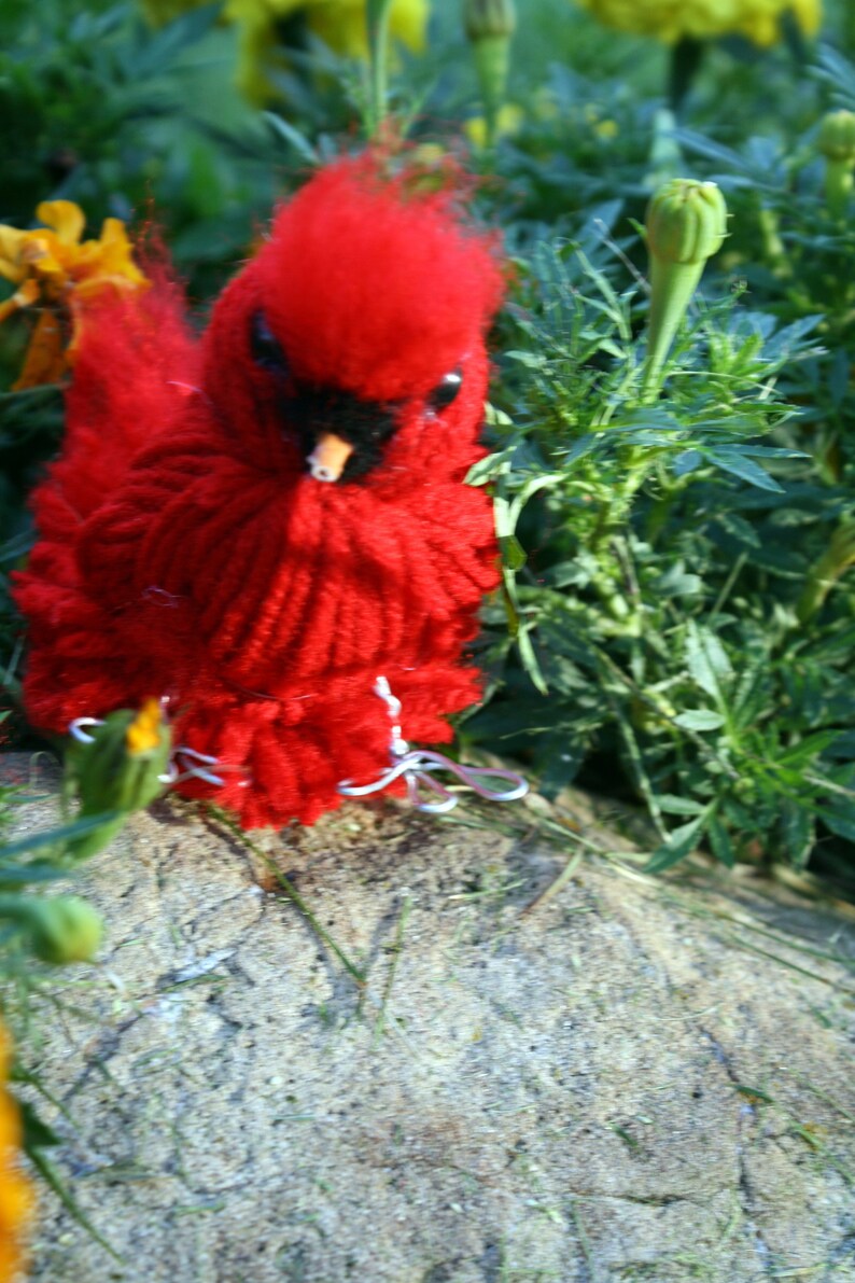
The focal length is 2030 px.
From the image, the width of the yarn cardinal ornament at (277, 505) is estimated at 74 mm.
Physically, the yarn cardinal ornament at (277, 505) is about 105 mm in length.
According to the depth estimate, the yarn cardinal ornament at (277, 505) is 321 mm from the camera.
